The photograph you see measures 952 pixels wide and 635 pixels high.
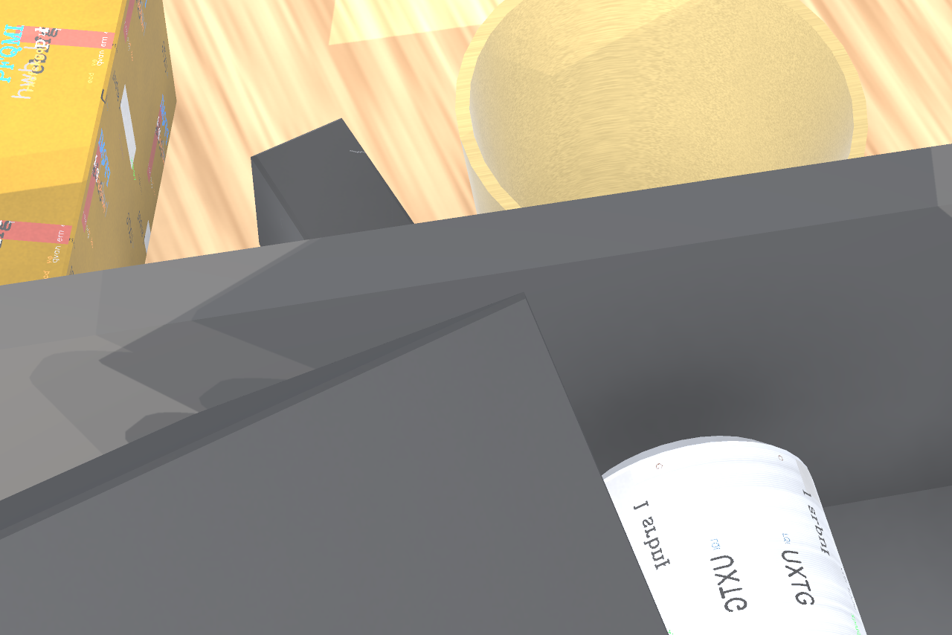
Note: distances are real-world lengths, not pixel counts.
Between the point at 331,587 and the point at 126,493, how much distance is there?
2.6 centimetres

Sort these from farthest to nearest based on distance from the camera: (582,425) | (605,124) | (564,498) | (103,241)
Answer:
(605,124)
(103,241)
(582,425)
(564,498)

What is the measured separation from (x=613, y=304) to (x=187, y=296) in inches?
3.14

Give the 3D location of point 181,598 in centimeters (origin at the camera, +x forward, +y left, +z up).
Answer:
(22.7, 3.1, -3.0)

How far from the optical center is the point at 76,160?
0.453 m

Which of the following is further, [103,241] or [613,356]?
[103,241]

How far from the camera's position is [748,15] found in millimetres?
479

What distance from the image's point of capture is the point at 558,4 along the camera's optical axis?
1.568 feet

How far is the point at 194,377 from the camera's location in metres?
0.394

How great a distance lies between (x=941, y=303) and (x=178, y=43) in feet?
0.764

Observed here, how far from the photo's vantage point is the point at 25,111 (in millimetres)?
460

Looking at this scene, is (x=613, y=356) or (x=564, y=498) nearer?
(x=564, y=498)

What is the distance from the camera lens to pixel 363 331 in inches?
15.44

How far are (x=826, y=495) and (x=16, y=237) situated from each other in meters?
0.189

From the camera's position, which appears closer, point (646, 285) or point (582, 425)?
point (646, 285)

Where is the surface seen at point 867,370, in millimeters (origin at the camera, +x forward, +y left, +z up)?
(443, -81, -11)

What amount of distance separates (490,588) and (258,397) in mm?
52

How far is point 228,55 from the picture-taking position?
56.6 cm

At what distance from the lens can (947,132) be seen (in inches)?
22.00

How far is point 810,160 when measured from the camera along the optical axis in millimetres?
479

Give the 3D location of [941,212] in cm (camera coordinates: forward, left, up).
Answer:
(39.8, -8.6, 2.0)

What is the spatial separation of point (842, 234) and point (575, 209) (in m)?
0.050

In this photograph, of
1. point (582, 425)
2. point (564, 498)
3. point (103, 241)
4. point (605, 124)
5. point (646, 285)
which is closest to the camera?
point (564, 498)
